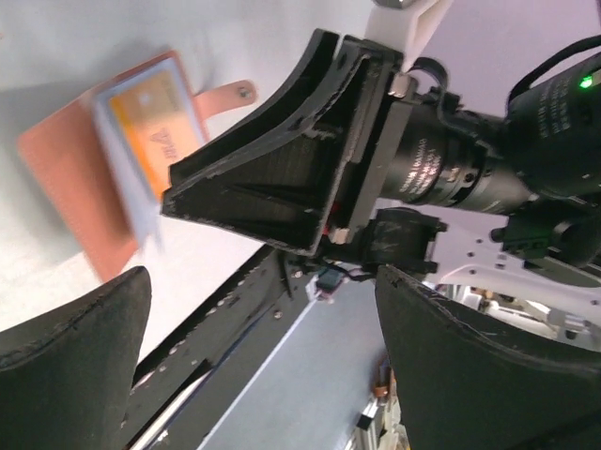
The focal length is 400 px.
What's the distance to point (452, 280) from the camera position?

It's about 18 inches away.

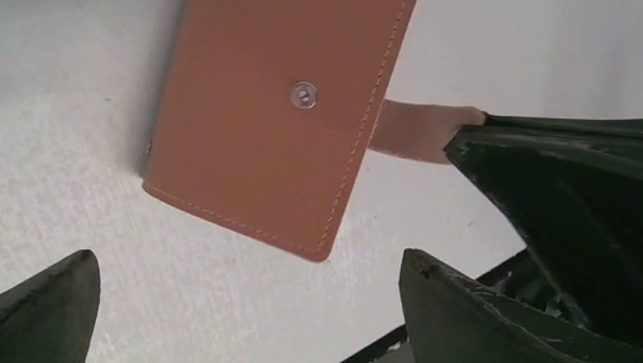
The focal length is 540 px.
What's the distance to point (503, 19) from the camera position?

It's about 12 inches away.

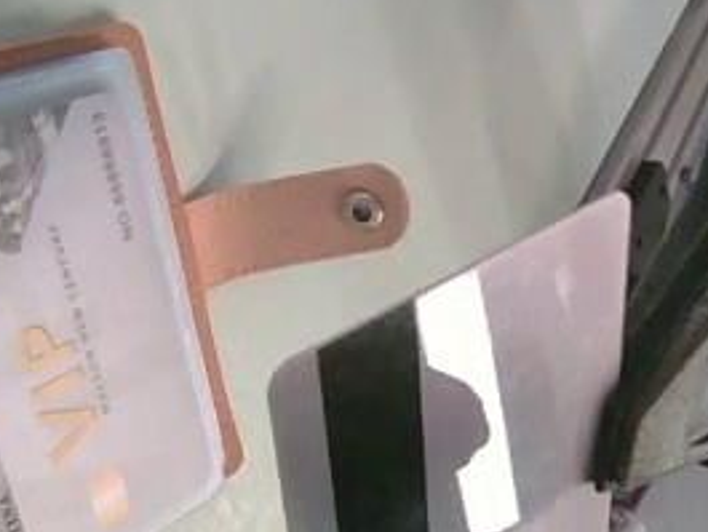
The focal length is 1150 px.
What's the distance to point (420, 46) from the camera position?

It's about 14 inches away.

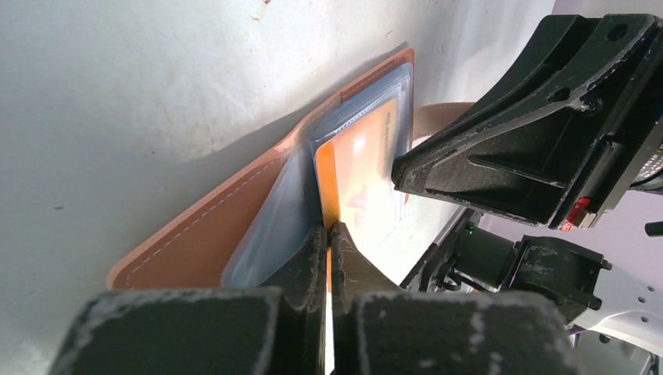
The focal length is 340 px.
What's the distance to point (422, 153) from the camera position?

It's about 6 inches away.

